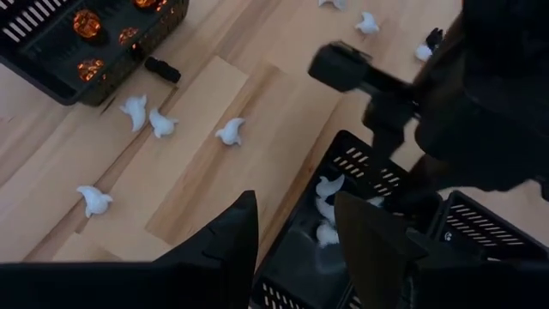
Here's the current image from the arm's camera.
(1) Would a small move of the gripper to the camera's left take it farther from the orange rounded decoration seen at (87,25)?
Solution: No.
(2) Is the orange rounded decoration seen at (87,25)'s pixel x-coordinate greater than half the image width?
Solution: No.
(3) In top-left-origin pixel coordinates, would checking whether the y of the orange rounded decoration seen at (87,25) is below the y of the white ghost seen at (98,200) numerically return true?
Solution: Yes.
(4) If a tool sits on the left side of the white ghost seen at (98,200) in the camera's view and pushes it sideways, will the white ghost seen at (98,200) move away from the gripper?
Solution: No.
